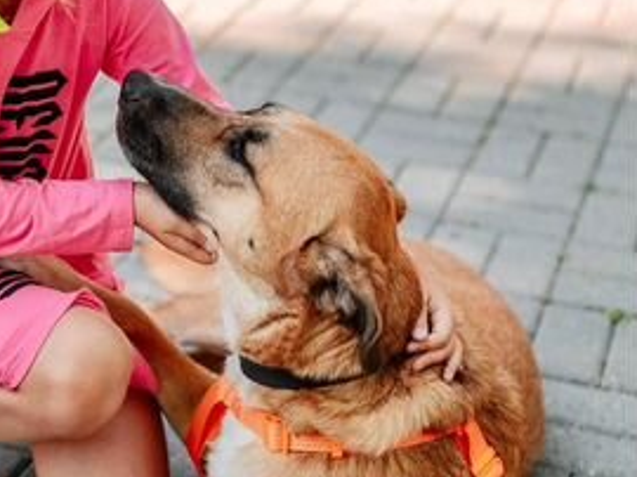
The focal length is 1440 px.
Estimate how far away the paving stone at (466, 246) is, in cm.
467.6
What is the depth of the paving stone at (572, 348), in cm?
418.8
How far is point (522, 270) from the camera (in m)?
4.55
